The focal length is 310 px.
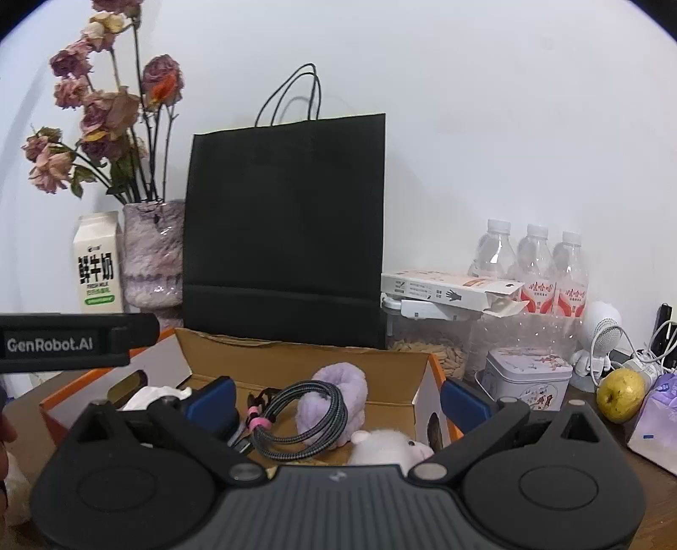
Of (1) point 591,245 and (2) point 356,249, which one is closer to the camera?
(2) point 356,249

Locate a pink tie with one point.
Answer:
(261, 421)

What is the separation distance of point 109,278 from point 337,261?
329 mm

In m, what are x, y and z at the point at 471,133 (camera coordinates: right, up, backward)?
(0.189, 0.244, -0.372)

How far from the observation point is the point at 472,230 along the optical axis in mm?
409

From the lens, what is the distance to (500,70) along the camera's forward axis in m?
0.333

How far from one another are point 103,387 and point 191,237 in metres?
0.211

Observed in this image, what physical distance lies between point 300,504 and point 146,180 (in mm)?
493

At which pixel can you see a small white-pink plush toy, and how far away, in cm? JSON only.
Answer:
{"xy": [389, 448], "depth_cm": 20.6}

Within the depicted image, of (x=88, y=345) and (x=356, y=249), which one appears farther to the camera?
(x=356, y=249)

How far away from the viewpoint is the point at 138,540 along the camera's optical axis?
0.102 feet

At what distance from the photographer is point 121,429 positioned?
6.1 centimetres

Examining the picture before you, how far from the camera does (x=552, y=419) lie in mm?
73

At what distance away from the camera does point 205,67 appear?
40.1 centimetres

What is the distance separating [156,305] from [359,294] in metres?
0.273

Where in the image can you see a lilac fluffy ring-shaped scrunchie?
[353,398]

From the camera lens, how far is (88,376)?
22.4 centimetres

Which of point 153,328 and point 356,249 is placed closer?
point 153,328

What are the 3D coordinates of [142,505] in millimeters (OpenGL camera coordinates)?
(-35, -35, -39)

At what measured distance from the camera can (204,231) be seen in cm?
35.5
